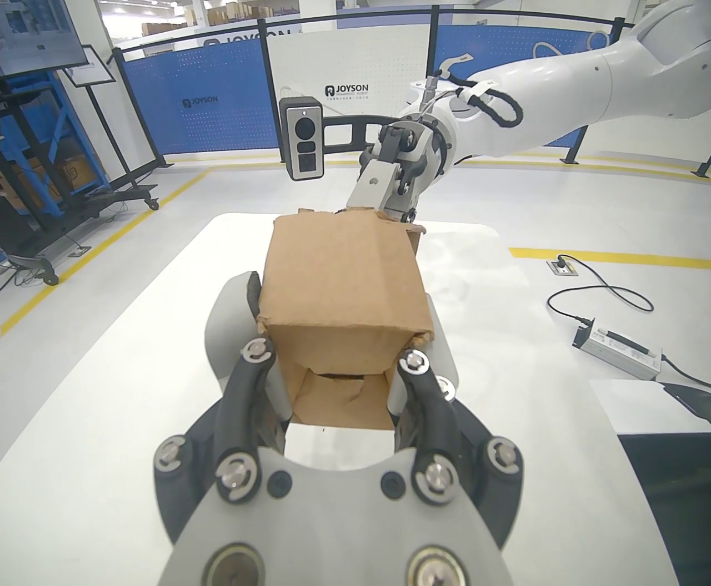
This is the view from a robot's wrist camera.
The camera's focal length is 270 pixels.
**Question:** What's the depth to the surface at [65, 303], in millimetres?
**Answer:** Somewhere near 1311 mm.

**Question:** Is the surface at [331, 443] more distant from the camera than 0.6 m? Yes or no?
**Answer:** no

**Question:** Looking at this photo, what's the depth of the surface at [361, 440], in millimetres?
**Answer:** Maybe 244 mm.

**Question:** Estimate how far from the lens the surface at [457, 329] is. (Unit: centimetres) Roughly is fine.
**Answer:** Looks like 34 cm.

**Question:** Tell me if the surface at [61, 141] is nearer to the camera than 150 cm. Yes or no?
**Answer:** no

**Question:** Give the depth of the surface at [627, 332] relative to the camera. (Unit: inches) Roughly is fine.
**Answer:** I'd say 40 in.

